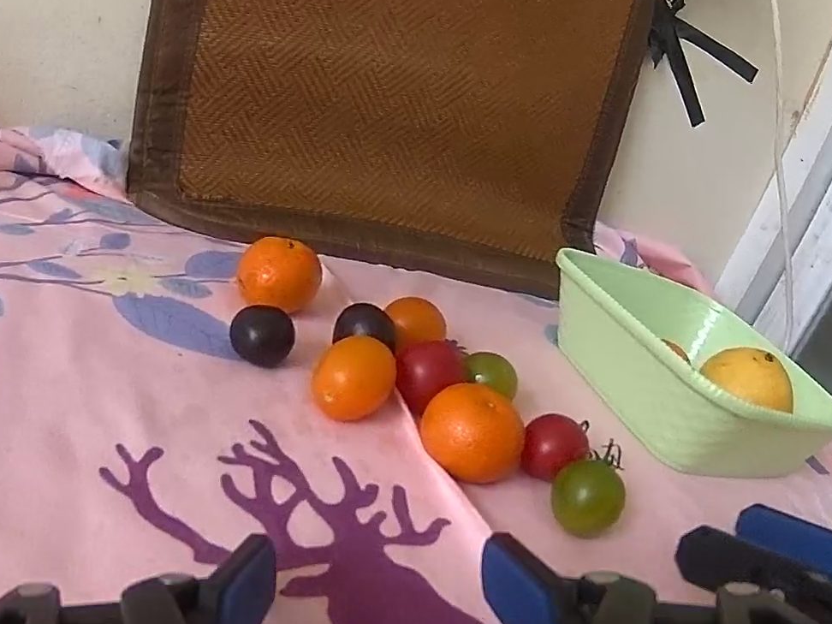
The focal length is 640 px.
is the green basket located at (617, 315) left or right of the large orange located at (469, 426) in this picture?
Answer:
right
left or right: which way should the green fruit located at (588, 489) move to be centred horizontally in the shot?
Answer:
left
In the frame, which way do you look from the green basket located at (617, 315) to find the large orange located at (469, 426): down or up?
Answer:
down
